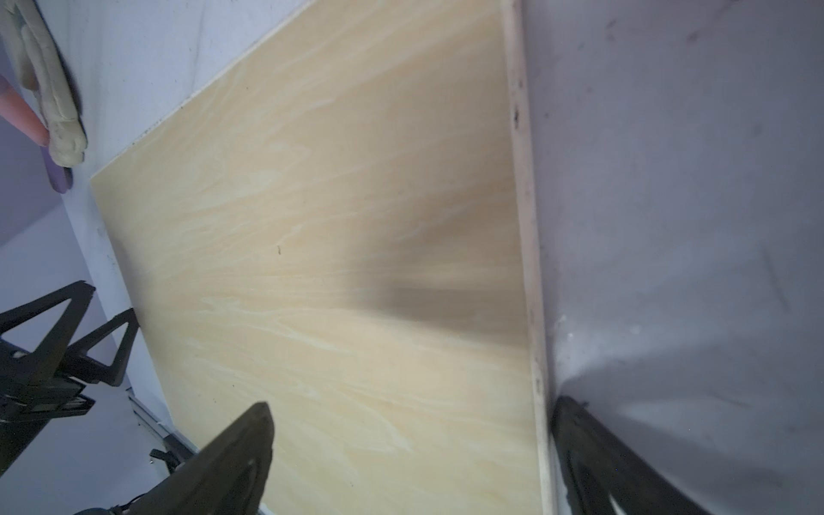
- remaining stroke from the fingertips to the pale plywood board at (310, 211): 60 mm
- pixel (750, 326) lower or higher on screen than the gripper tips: higher
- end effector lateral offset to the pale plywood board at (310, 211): left 44 mm
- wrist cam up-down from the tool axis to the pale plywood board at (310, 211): up 45 mm
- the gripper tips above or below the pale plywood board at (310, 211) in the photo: below
